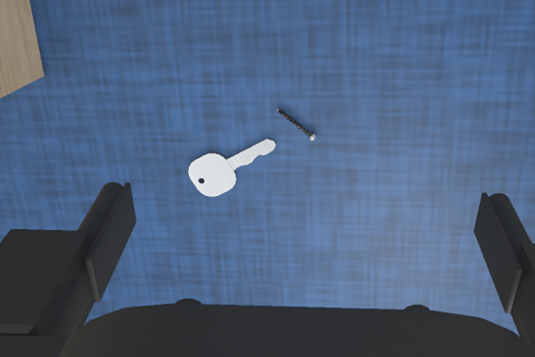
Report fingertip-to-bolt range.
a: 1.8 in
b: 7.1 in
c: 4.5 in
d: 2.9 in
b

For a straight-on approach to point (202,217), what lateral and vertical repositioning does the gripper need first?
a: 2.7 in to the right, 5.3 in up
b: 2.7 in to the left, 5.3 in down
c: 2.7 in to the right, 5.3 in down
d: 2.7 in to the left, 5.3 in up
b

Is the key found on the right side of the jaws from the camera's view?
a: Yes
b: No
b

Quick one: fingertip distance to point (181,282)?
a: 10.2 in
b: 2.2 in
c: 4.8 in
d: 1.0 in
a

